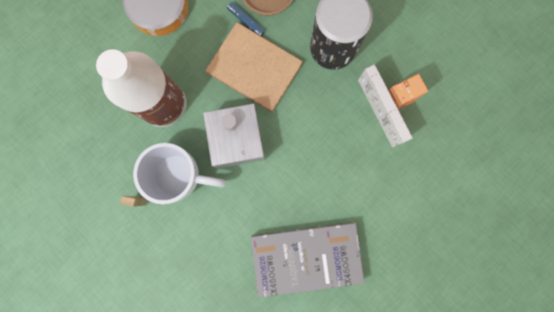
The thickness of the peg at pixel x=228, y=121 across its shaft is 2 cm.
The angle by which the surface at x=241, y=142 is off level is 0 deg.
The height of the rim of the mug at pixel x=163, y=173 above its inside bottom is 6 cm.
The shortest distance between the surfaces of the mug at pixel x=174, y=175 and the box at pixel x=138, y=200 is 1 cm.
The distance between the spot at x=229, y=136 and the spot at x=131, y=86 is 15 cm.
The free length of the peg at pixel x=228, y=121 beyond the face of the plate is 2 cm.
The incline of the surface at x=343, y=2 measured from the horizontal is 0 deg.
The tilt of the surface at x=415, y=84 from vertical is 90 deg.
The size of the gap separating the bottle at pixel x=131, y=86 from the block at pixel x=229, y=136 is 4 cm.
